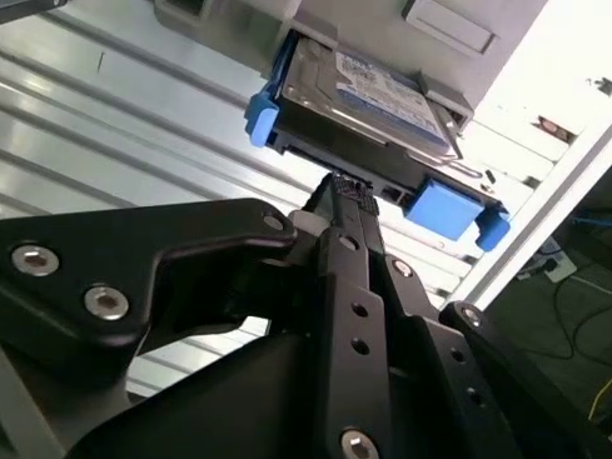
Judging by eye, the spot at pixel <366, 114> is 0.214 metres from the camera.
The range from the camera to the spot at pixel <591, 215> is 1.239 metres.
Comparing how far the spot at pixel <6, 360> and the spot at pixel <205, 111> are from the camera, the farther is the spot at pixel <205, 111>.
From where the picture was taken, the spot at pixel <575, 223> is about 1.270 metres away.
Along the camera's viewing axis, the spot at pixel <421, 169> is 0.202 metres out.
Along the camera's viewing axis, the spot at pixel <74, 171> is 0.386 metres out.
